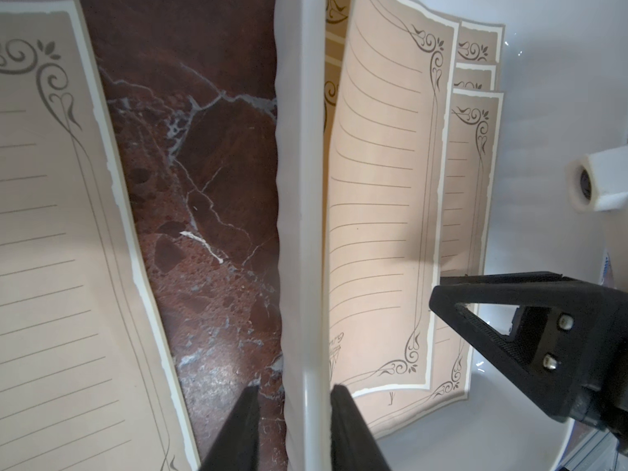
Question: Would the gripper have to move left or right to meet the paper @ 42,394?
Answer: left

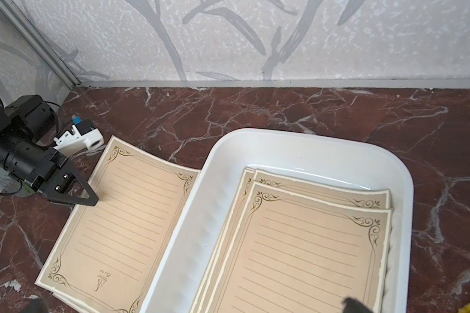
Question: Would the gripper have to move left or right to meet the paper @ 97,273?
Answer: left

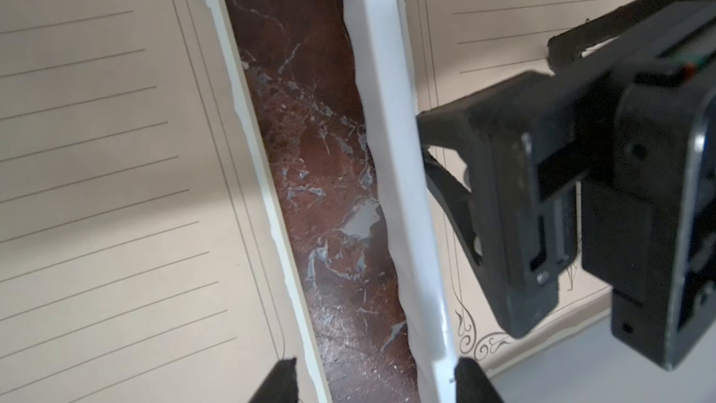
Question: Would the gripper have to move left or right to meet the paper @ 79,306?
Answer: left

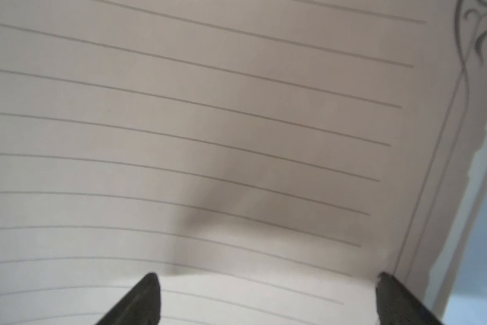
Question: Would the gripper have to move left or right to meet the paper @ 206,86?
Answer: left

